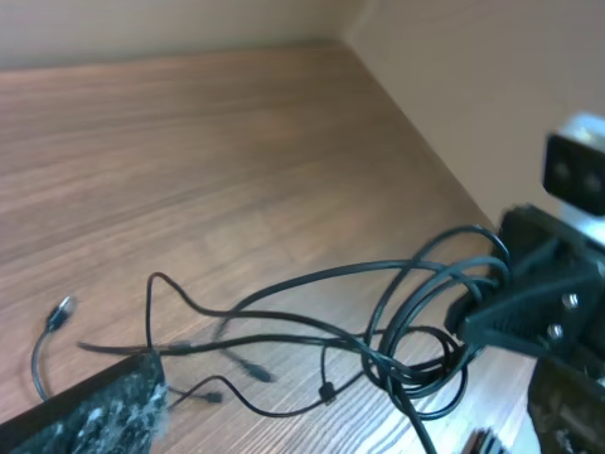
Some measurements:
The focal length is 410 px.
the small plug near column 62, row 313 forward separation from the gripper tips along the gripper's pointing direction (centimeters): 24.2
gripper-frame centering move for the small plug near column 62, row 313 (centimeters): 27.9 left / 17.3 down
